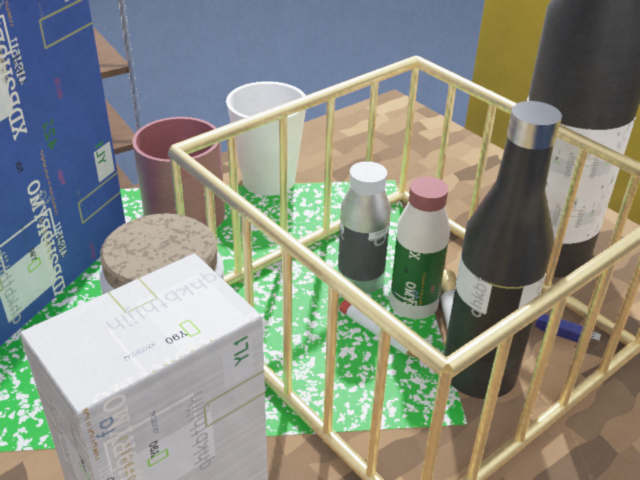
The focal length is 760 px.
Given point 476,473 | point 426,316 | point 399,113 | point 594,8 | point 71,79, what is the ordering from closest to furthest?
point 476,473 → point 594,8 → point 71,79 → point 426,316 → point 399,113

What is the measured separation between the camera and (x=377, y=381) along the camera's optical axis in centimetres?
45.8

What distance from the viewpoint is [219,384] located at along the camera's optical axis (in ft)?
1.307

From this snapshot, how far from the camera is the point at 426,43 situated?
9.224ft

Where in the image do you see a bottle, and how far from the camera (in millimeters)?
[364, 227], 632 millimeters

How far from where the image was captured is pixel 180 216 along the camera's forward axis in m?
0.509

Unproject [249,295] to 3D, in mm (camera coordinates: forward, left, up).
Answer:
(556, 51, -40)

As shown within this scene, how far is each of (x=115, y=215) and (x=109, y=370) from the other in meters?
0.372

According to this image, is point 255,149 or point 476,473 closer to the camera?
point 476,473

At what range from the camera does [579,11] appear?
566 millimetres

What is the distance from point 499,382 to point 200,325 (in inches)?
7.29

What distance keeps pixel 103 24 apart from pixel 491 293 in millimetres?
2676

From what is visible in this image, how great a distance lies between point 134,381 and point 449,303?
1.148ft

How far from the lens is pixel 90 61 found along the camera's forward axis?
0.619m

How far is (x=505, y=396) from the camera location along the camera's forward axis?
1.935ft

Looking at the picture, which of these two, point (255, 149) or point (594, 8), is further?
point (255, 149)

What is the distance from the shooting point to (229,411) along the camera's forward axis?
41.6 cm

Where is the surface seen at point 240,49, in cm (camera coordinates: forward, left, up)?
(273.4, 28.5, 68.2)
